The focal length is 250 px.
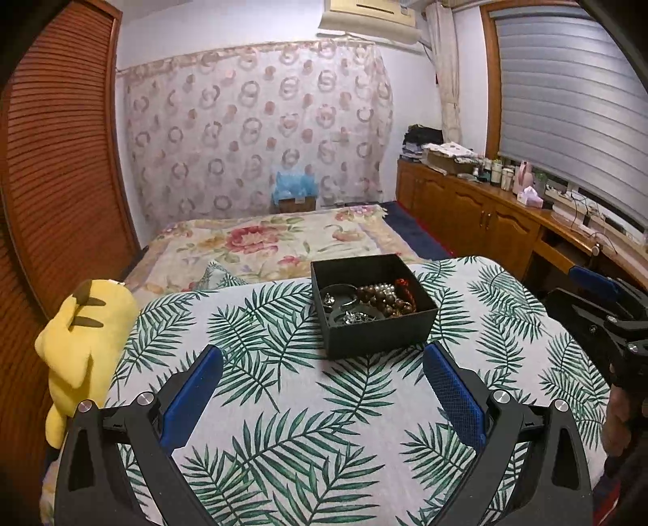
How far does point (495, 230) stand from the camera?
120.4 cm

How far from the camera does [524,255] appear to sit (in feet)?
3.344

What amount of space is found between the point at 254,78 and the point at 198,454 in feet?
7.189

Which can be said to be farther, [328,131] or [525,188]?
[328,131]

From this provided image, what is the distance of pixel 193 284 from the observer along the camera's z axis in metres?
0.854

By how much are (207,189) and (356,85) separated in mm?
1543

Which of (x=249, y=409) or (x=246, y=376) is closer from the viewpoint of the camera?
(x=249, y=409)

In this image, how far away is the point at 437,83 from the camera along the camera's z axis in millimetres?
1666

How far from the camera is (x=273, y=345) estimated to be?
29.0 cm

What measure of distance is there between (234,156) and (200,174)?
32.2 centimetres

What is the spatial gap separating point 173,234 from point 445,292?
130.6 cm

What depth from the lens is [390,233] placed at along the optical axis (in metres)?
1.234

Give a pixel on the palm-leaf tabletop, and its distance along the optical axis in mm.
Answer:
[284,405], 224 mm

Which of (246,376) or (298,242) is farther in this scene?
(298,242)

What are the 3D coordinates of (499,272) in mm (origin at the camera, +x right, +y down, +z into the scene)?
(354, -6, 410)

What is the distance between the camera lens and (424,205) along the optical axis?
73.21 inches

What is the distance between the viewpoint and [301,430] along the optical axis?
0.660 ft

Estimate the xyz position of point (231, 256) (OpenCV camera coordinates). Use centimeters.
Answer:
(-40.0, -8.4, 103.9)
